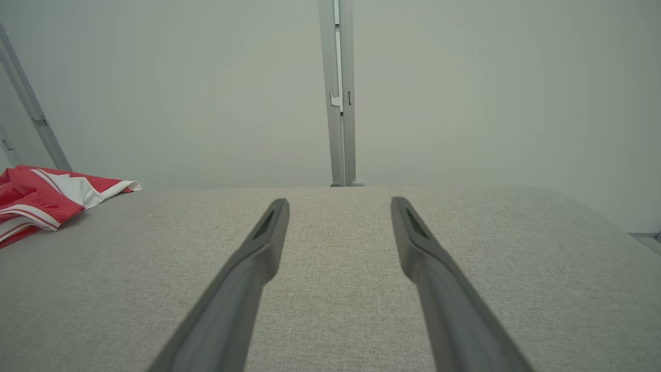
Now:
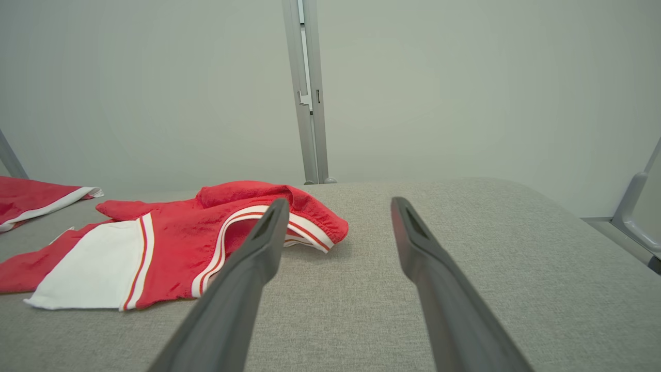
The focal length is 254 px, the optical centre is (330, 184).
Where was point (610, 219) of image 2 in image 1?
[655, 235]
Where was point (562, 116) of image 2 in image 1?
[607, 124]
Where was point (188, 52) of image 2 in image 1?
[225, 53]
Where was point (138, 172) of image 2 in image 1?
[172, 168]
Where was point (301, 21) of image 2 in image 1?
[336, 22]
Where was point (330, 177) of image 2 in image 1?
[357, 180]
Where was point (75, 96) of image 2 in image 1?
[117, 94]
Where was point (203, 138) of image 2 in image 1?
[235, 137]
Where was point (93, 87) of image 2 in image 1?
[135, 86]
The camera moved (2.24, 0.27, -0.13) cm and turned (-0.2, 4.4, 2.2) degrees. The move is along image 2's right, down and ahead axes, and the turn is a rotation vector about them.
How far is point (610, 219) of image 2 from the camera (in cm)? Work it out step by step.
Same point in image 1: (655, 235)
Lens distortion: too large to triangulate
Depth ≈ 83.1 cm
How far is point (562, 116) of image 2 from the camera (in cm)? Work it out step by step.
Same point in image 1: (607, 124)
Lens distortion: too large to triangulate
Depth ≈ 69.1 cm
